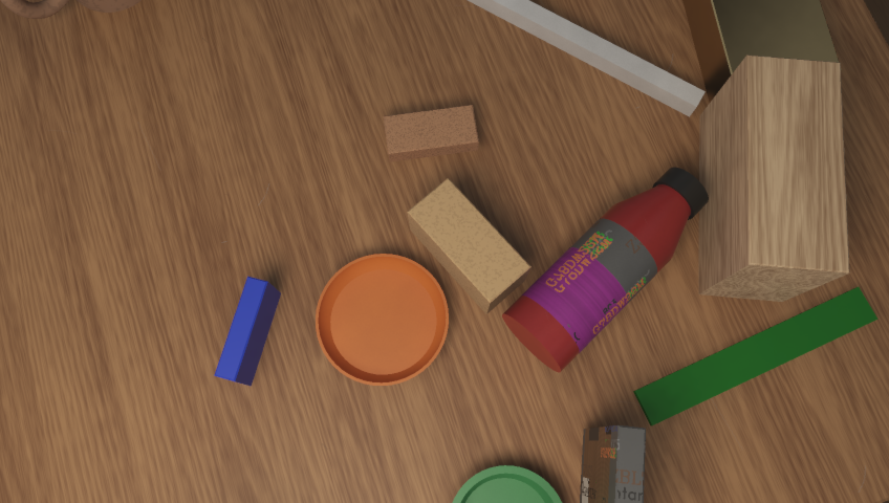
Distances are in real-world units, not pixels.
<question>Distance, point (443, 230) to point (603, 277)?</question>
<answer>Roughly 9 cm</answer>
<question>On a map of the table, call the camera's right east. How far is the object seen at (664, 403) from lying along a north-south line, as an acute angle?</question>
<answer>Roughly 67°</answer>
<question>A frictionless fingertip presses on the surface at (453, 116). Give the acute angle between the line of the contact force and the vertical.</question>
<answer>Roughly 0°</answer>
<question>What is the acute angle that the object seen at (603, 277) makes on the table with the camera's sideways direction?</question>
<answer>Roughly 44°</answer>
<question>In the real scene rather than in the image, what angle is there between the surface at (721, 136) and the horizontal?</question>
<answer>Roughly 90°</answer>
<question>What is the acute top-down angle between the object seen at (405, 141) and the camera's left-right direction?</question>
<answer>Roughly 8°</answer>
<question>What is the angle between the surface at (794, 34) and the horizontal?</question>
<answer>Roughly 0°</answer>
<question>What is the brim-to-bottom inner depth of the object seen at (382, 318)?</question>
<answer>Roughly 1 cm</answer>
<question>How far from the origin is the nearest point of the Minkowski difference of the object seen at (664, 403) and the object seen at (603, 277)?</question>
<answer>Roughly 4 cm</answer>
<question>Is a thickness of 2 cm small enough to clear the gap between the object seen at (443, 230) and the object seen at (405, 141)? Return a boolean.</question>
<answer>True</answer>
